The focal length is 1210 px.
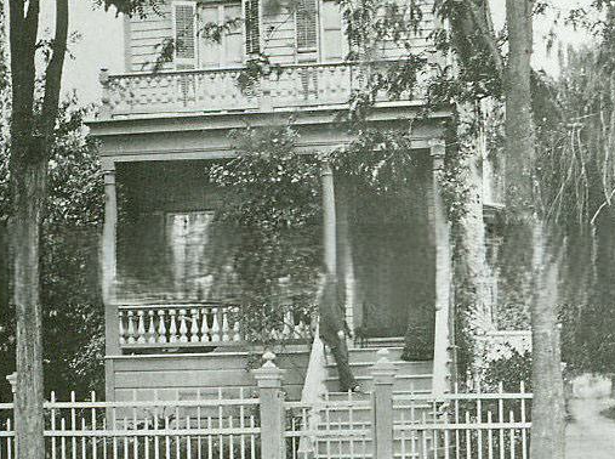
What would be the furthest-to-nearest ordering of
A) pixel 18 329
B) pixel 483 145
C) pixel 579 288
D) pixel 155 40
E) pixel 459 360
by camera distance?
pixel 579 288 → pixel 459 360 → pixel 483 145 → pixel 155 40 → pixel 18 329

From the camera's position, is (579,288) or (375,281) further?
(579,288)

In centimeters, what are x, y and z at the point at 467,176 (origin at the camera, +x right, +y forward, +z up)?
(160, 1218, 53)

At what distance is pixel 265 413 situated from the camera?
10950 mm

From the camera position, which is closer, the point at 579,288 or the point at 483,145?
the point at 483,145

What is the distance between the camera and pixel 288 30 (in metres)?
12.5

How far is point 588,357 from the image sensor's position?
79.5 feet

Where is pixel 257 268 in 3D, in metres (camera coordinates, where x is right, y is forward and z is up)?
(-0.54, 13.22, -0.43)

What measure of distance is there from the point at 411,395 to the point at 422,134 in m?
2.42

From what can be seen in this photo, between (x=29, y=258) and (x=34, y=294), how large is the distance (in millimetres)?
256

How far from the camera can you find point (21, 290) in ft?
27.7

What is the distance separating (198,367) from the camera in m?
14.5

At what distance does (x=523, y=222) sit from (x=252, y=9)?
358cm

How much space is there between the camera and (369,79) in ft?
29.7

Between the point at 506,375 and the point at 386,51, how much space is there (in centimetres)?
923

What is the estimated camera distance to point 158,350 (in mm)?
14778

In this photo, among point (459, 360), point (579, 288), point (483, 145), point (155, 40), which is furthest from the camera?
point (579, 288)

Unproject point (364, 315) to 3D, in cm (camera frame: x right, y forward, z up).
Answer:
(69, 1474, -104)

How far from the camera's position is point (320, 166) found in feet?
35.2

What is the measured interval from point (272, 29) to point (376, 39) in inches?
118

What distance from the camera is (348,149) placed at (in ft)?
31.3

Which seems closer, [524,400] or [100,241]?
[524,400]

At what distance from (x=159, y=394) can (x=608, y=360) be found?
43.3 ft
